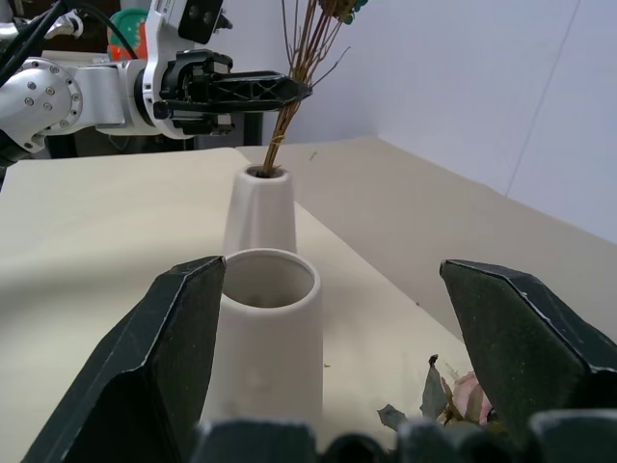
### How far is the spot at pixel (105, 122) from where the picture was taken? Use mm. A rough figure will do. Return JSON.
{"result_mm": 306}

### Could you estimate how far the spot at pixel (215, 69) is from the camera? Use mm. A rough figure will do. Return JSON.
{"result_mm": 275}

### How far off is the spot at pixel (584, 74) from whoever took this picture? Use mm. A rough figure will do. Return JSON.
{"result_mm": 553}

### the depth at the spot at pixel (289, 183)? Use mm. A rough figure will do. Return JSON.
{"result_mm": 304}

